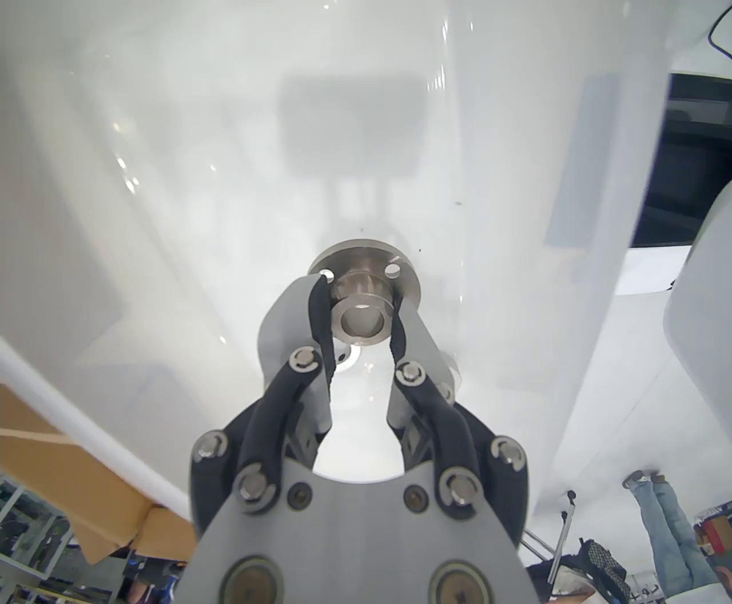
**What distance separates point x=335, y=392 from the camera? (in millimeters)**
236 mm

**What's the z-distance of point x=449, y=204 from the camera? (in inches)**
5.8 in

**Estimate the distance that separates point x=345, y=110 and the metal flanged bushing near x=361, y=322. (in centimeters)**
10.1 cm

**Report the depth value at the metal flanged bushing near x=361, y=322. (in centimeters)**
14.1 cm

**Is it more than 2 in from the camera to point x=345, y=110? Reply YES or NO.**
YES

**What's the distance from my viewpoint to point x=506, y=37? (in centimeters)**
10.6 cm

